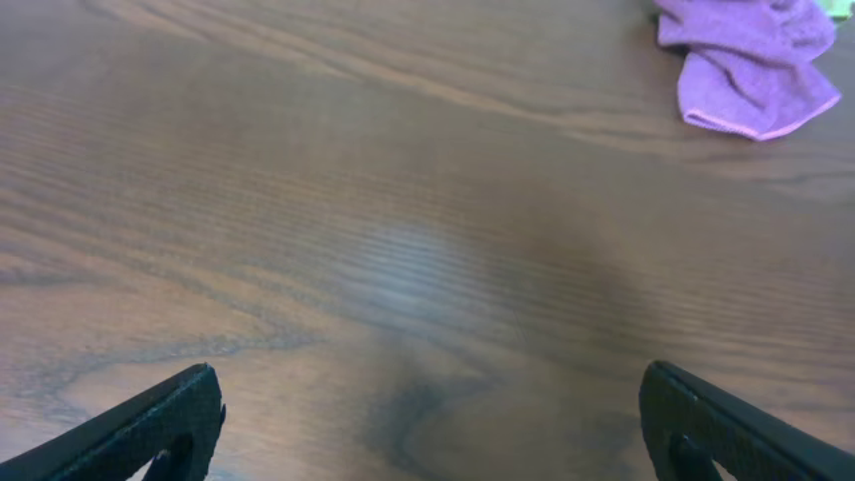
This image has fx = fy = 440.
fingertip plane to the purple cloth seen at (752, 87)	28.0 centimetres
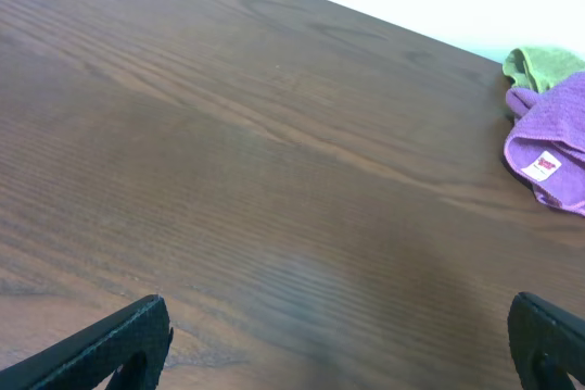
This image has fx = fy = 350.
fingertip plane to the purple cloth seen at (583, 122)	28.0 centimetres
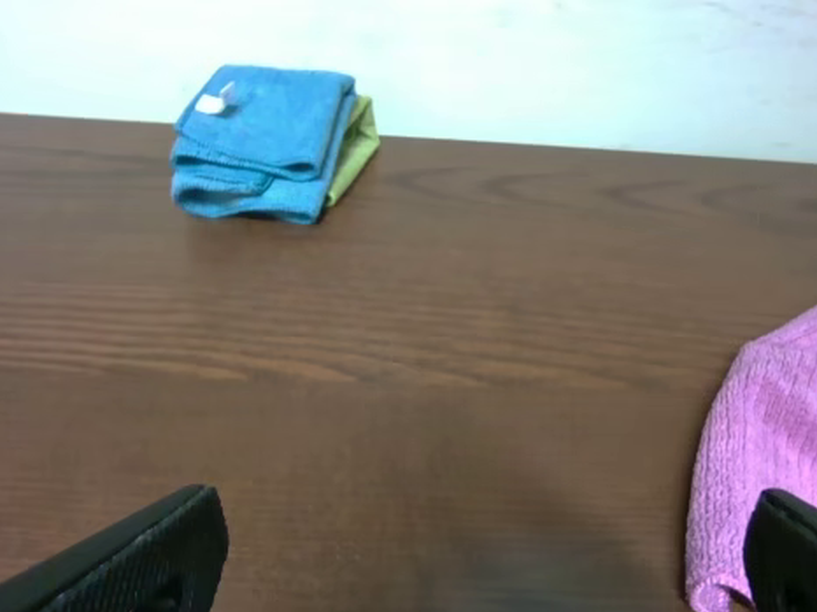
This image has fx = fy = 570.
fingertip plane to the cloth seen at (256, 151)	37.4 centimetres
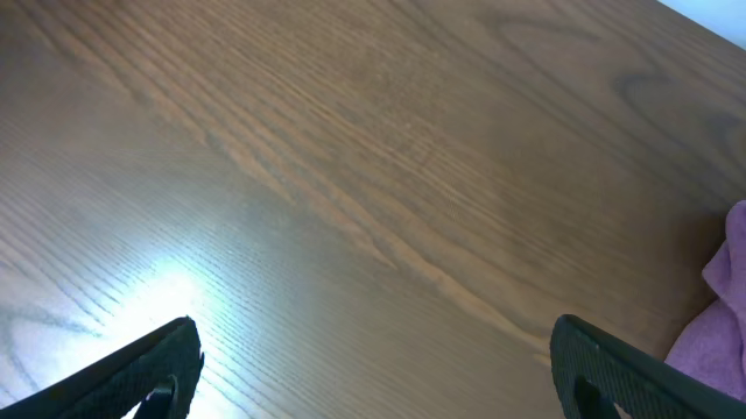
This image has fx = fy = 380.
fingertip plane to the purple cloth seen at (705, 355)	16.3 centimetres
